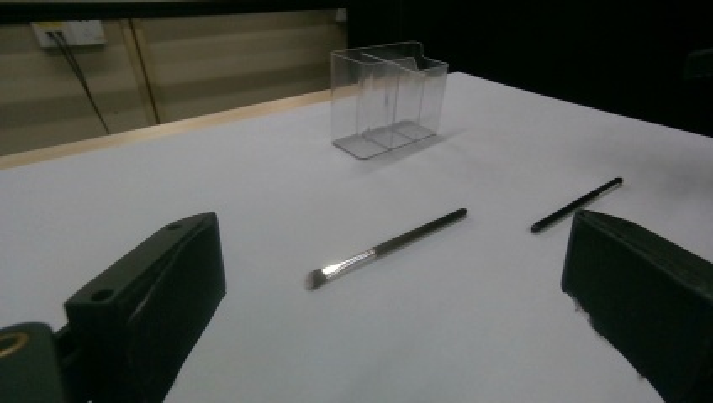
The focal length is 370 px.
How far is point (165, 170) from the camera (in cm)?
35.7
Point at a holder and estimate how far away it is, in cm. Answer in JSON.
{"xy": [387, 79], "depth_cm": 35.7}
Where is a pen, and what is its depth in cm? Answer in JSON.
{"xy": [614, 182], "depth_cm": 35.9}
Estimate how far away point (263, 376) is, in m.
0.186
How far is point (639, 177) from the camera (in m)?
0.383
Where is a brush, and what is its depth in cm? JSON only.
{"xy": [320, 276], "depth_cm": 24.5}
